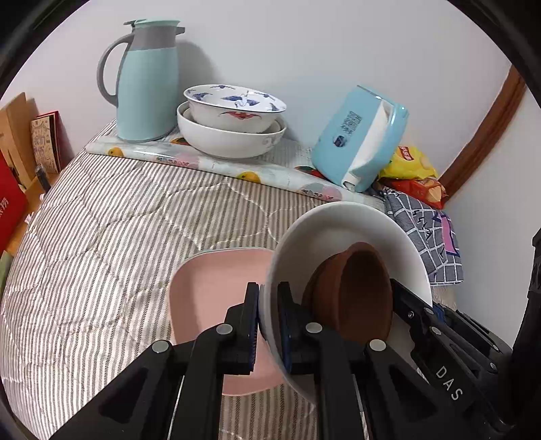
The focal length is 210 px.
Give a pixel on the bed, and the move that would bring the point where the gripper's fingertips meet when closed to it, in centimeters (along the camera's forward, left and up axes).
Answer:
(101, 237), offset (7.8, 21.7, 3.2)

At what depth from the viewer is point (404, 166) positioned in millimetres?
387

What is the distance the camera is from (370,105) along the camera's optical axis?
0.268m

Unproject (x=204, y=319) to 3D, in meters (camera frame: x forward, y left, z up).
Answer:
(0.187, 0.062, -0.083)

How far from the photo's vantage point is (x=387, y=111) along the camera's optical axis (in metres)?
0.244

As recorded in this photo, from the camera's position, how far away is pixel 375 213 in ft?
0.405

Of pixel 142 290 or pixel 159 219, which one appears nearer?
pixel 142 290

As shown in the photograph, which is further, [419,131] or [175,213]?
[419,131]

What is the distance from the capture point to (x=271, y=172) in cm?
32.4

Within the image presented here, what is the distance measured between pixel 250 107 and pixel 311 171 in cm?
18.3

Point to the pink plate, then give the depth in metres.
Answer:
[209, 284], 0.210 metres

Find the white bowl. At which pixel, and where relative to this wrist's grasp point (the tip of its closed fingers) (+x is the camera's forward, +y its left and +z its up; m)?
[344, 230], offset (0.001, -0.052, 0.038)

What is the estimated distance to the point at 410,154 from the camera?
393 mm

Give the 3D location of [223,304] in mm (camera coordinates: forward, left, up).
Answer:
(205, 46, -72)

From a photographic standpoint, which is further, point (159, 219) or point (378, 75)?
point (378, 75)

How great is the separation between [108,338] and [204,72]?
483 mm

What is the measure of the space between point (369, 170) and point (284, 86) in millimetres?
253

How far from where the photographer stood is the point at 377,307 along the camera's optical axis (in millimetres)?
119

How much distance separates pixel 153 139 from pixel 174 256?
250 millimetres

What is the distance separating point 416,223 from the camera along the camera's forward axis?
339mm
